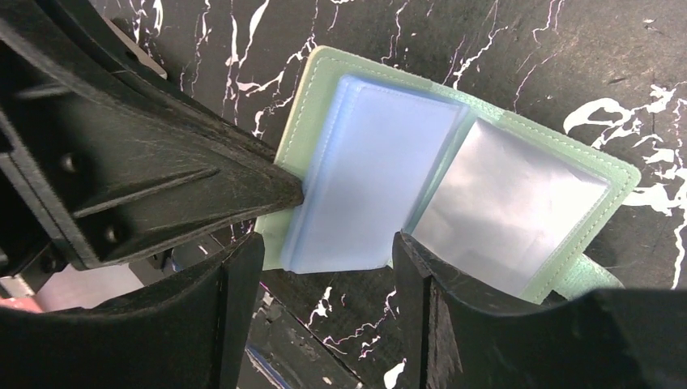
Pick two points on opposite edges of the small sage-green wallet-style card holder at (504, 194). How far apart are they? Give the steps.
Actual size ≈ 13.8 cm
Edges: (278, 152), (587, 244)
Size in pixels = √((587 - 278)² + (244 - 152)²) = 322 px
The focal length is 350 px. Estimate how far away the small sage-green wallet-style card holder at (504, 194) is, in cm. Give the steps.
Depth = focal length × actual size / size in pixels = 350 × 13.8 / 322 = 15.0 cm
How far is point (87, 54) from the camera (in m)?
0.11
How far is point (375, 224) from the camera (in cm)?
17.1
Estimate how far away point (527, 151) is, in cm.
15.5
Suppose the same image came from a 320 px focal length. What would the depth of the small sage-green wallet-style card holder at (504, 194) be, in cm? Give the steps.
Depth = focal length × actual size / size in pixels = 320 × 13.8 / 322 = 13.7 cm
